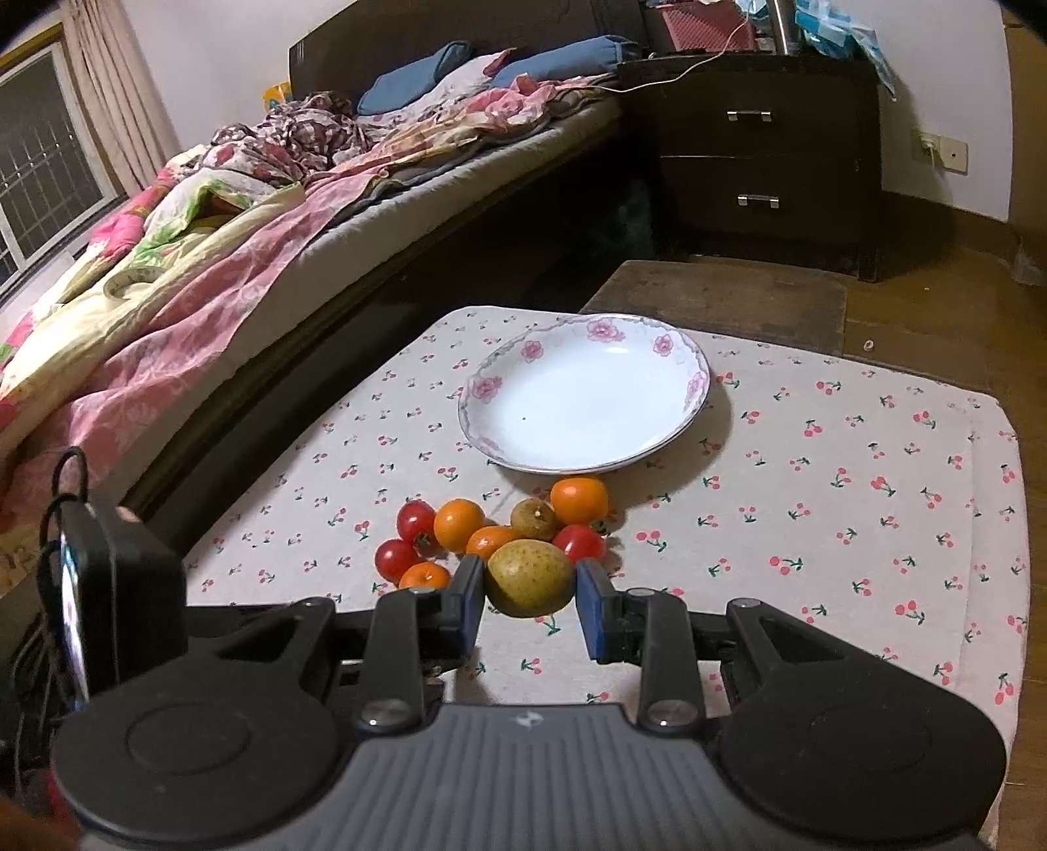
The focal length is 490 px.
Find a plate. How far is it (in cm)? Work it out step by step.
Location: (485, 393)
Opposite edges: (459, 401), (710, 388)
Span in pixels = sqrt((710 - 459)**2 + (401 - 388)**2) = 251 px
True span ~ 18.3 cm
Distance from the camera = focal length * true span / span in pixels = 490 * 18.3 / 251 = 35.7 cm
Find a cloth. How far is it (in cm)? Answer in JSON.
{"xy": [851, 491], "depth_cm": 25.3}
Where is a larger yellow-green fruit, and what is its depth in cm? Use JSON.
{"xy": [531, 578], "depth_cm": 13.4}
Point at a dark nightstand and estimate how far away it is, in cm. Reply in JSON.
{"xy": [753, 158], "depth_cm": 79.6}
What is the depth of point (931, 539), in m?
0.21
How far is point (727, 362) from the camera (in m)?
0.36
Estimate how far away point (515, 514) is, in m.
0.29
